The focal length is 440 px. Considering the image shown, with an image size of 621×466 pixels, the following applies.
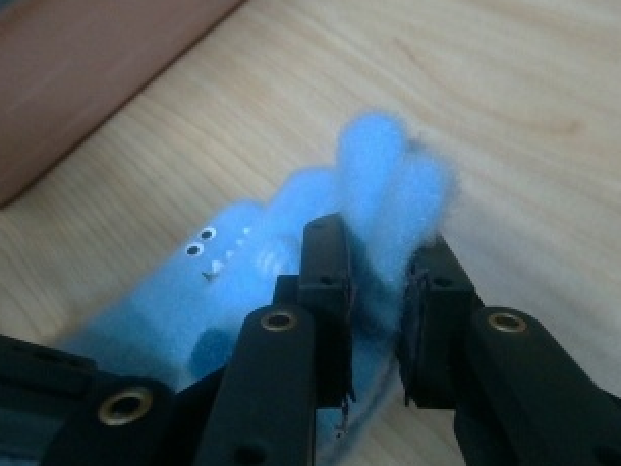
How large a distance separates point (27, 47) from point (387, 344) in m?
0.210

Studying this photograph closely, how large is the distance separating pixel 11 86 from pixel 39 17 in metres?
0.035

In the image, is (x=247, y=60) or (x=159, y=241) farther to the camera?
(x=247, y=60)

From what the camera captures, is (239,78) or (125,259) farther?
(239,78)

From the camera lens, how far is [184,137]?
231mm

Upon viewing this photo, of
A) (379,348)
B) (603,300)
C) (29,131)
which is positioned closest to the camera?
(379,348)

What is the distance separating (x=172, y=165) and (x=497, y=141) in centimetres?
15.3

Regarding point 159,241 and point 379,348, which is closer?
point 379,348

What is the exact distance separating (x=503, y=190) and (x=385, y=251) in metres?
0.106

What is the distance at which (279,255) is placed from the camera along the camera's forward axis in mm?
109

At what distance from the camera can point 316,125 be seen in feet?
0.691

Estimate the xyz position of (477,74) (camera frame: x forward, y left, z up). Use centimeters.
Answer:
(19.9, -7.6, 7.3)

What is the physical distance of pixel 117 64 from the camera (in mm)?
236

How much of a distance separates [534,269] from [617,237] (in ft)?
0.101

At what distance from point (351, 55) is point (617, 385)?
0.182 metres

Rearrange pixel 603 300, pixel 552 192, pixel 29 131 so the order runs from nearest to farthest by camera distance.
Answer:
pixel 603 300
pixel 552 192
pixel 29 131

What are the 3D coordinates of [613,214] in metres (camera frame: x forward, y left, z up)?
(0.155, -0.109, 0.007)

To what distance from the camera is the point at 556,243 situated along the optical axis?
0.513 ft

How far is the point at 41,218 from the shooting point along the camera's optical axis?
232 mm

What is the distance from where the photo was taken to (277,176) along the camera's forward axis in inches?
8.03

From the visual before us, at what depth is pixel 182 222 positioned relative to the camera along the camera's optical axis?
8.10 inches

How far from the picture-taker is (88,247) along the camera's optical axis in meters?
0.215

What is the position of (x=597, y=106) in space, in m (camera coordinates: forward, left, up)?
(0.176, -0.117, 0.052)
